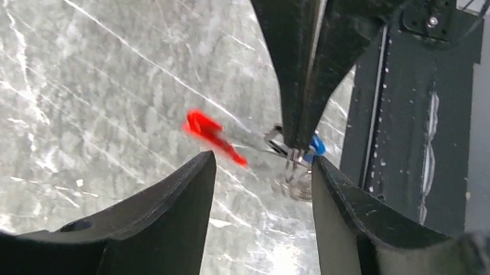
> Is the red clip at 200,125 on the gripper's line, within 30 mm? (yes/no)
no
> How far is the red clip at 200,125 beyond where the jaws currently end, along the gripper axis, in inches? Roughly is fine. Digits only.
2
